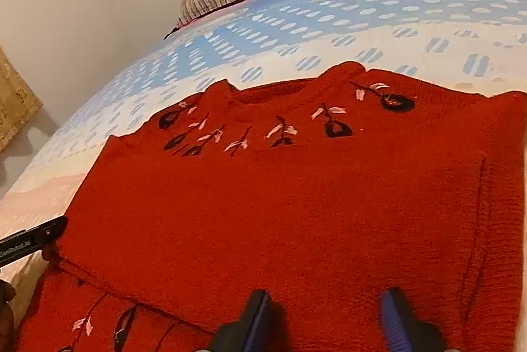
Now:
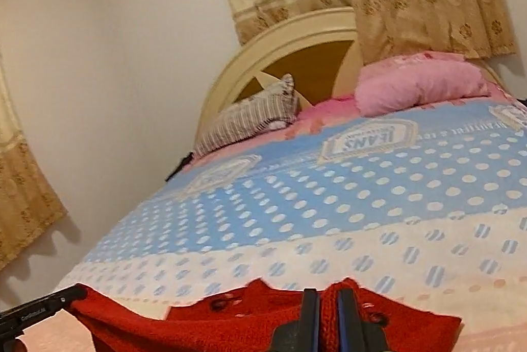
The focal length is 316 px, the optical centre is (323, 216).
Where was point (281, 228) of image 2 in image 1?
[263, 44]
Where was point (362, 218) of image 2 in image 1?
[367, 25]
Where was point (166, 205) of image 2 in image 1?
[140, 66]
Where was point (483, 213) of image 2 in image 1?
[524, 25]
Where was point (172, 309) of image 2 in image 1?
[112, 138]
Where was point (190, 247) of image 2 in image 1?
[153, 85]
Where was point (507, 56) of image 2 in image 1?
out of view
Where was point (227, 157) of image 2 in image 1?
[211, 18]
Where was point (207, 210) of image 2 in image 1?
[181, 56]
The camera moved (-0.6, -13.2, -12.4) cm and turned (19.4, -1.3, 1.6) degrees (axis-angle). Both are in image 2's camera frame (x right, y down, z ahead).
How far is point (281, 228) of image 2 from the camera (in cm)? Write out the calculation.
In image 1: (263, 44)
Lens distortion: too large to triangulate
Depth by eye: about 64.0 cm
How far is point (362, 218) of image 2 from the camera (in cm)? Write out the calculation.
In image 1: (367, 25)
Lens distortion: too large to triangulate
Depth by eye: about 57.2 cm
